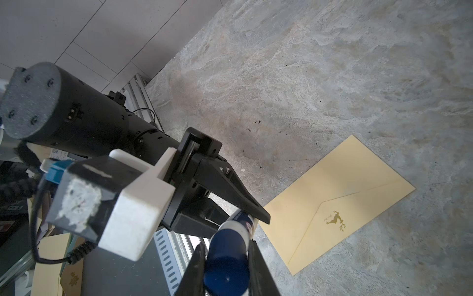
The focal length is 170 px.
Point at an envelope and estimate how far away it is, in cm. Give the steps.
Location: (348, 188)
Edge pixels: (271, 241), (383, 162)
Size in the image = √((383 - 271)² + (241 - 162)²) = 137 px
Physical size ≈ 21.9 cm
Distance from the camera = focal length × physical size / size in the image = 170 × 21.9 / 137 = 27.2 cm
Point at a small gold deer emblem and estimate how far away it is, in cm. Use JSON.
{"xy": [337, 217], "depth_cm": 27.0}
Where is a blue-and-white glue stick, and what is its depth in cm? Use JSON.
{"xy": [227, 272], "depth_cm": 8.2}
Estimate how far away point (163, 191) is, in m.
0.094
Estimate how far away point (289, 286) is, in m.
0.277
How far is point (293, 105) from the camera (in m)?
0.341
